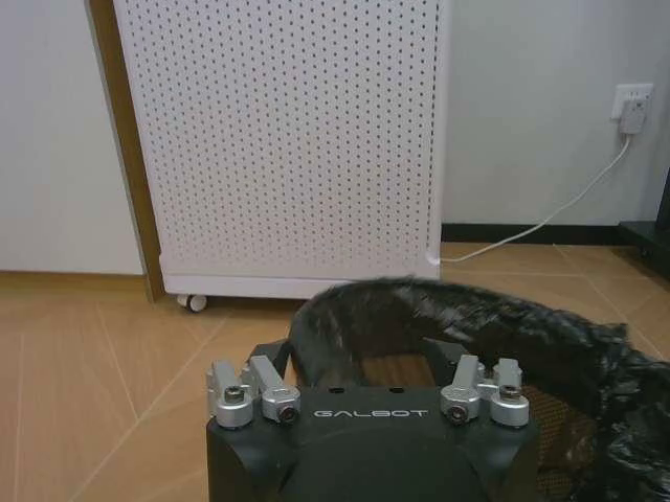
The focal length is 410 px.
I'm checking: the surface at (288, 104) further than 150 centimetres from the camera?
no
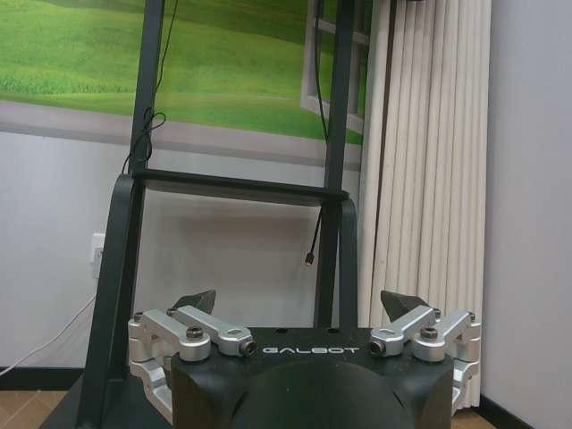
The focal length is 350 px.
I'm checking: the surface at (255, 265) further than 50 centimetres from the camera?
yes
